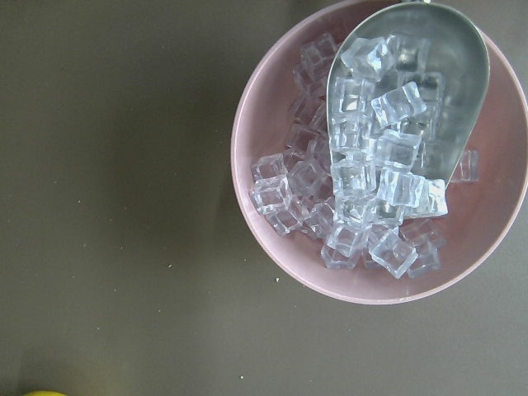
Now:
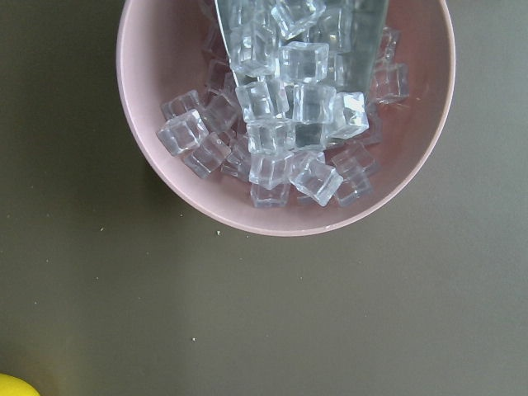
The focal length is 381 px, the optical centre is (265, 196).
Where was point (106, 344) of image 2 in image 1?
[158, 374]
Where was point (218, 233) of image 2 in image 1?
[277, 280]
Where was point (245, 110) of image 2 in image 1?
[335, 184]
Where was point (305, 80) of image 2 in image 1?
[395, 164]
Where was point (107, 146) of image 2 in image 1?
[185, 190]
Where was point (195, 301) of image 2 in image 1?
[248, 342]
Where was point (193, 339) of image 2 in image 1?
[241, 377]
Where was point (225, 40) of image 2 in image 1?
[328, 123]
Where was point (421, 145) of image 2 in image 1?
[491, 231]
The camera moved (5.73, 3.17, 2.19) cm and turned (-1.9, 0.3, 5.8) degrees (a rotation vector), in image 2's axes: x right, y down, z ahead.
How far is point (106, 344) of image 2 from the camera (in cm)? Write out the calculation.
In image 1: (158, 374)
Lens distortion: small
Corrected for the turn = (158, 374) rotated by (1.9, -0.3, -5.8) degrees = (175, 369)
Parallax in x = 175 − 106 = 69 px
Pixels from centre = 175 − 265 = -90 px
Depth = (focal length × move right − pixels from centre × move ahead) ÷ parallax = (381 × 5.73 − (-90) × 2.19) ÷ 69 = (2183.13 − (-197.1)) ÷ 69 = 2380.23 ÷ 69 = 34.5 cm
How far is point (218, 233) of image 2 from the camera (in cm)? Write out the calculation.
In image 1: (277, 280)
Lens distortion: small
Corrected for the turn = (277, 280) rotated by (1.9, -0.3, -5.8) degrees = (283, 265)
Parallax in x = 283 − 218 = 65 px
Pixels from centre = 283 − 265 = 18 px
Depth = (focal length × move right − pixels from centre × move ahead) ÷ parallax = (381 × 5.73 − 18 × 2.19) ÷ 65 = (2183.13 − 39.42) ÷ 65 = 2143.71 ÷ 65 = 33.0 cm
